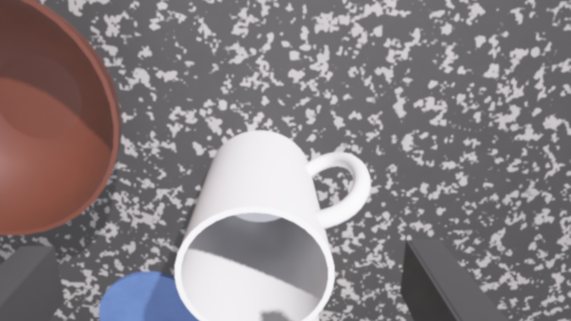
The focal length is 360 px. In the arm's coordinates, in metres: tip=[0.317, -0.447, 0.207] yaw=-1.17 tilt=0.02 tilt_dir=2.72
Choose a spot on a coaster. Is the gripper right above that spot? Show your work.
Coaster: pixel (147, 309)
Spot straight below the gripper: (254, 109)
Gap right in the picture: about -0.100 m
Gap up in the picture: about -0.187 m
Picture right, in the arm's axes = (cos(yaw), sin(yaw)) = (cos(-1.17), sin(-1.17)) = (0.390, -0.921)
Picture up, in the arm's axes = (-sin(yaw), cos(yaw)) = (0.921, 0.390)
Move = gap right * picture right + gap up * picture up = -0.100 * (0.390, -0.921) + (-0.187) * (0.921, 0.390) = (-0.211, 0.019) m
Goal = tip + move = (0.317, -0.447) + (-0.211, 0.019) = (0.106, -0.428) m
Distance to move = sqrt((-0.211)^2 + 0.019^2) = 0.212 m
Lined up (within 0.02 m)? 0.212 >= 0.02, so no
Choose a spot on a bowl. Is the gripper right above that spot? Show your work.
Bowl: pixel (33, 115)
Spot straight below the gripper: (254, 109)
Gap right in the picture: about -0.168 m
Gap up in the picture: about -0.003 m
Picture right, in the arm's axes = (cos(yaw), sin(yaw)) = (cos(-1.17), sin(-1.17)) = (0.390, -0.921)
Picture up, in the arm's axes = (-sin(yaw), cos(yaw)) = (0.921, 0.390)
Move = gap right * picture right + gap up * picture up = -0.168 * (0.390, -0.921) + (-0.003) * (0.921, 0.390) = (-0.068, 0.154) m
Goal = tip + move = (0.317, -0.447) + (-0.068, 0.154) = (0.249, -0.293) m
Distance to move = sqrt((-0.068)^2 + 0.154^2) = 0.168 m
Lined up (within 0.02 m)? 0.168 >= 0.02, so no
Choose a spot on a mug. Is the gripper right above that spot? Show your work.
Mug: pixel (260, 250)
Spot straight below the gripper: (254, 109)
Gap right in the picture: about 0.005 m
Gap up in the picture: about -0.096 m
Picture right, in the arm's axes = (cos(yaw), sin(yaw)) = (cos(-1.17), sin(-1.17)) = (0.390, -0.921)
Picture up, in the arm's axes = (-sin(yaw), cos(yaw)) = (0.921, 0.390)
Move = gap right * picture right + gap up * picture up = 0.005 * (0.390, -0.921) + (-0.096) * (0.921, 0.390) = (-0.086, -0.042) m
Goal = tip + move = (0.317, -0.447) + (-0.086, -0.042) = (0.231, -0.489) m
Distance to move = sqrt((-0.086)^2 + (-0.042)^2) = 0.096 m
Lined up (within 0.02 m)? 0.096 >= 0.02, so no
